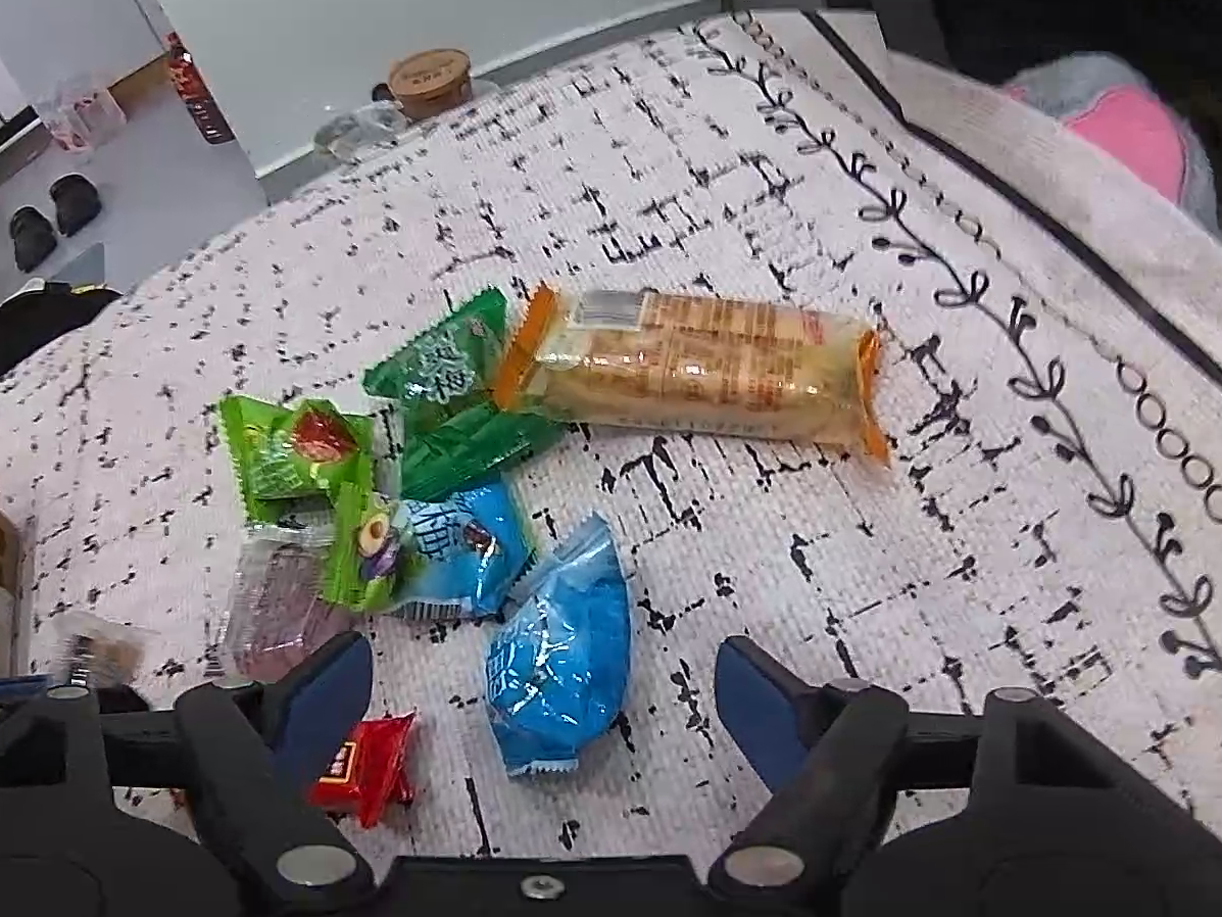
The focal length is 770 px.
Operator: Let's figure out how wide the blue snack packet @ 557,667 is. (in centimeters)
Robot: 3.3
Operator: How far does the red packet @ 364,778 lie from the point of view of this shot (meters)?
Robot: 0.175
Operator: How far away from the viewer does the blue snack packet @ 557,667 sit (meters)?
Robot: 0.166
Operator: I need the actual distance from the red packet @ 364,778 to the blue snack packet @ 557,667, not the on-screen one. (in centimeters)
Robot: 5.9
